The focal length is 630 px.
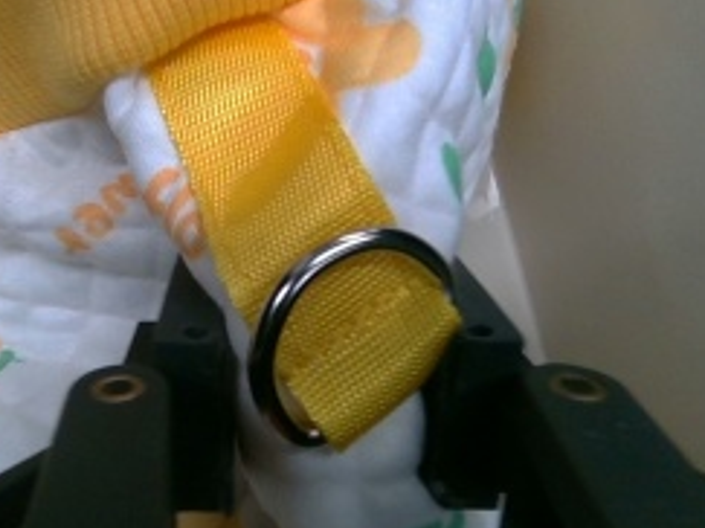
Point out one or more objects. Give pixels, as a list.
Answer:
- yellow strap (262, 143)
- metal ring (265, 340)

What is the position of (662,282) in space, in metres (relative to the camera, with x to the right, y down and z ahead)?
(0.057, 0.003, 0.128)

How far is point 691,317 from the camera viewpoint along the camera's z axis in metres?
0.12

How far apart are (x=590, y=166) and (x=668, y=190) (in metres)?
0.02

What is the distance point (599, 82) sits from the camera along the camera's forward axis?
13.2cm

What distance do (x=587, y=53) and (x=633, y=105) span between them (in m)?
0.01

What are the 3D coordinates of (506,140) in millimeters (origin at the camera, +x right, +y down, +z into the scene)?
(37, -31, 164)

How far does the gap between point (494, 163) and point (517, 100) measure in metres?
0.02

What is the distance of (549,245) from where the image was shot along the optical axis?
156 millimetres

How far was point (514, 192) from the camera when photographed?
0.17 metres

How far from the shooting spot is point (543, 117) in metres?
0.15

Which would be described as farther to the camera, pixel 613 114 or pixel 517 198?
pixel 517 198

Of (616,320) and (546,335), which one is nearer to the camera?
(616,320)

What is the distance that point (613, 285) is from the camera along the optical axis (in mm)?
140

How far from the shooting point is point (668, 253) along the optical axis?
126 millimetres

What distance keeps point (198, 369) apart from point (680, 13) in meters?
0.10

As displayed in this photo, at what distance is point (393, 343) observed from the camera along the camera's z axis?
8.1 cm
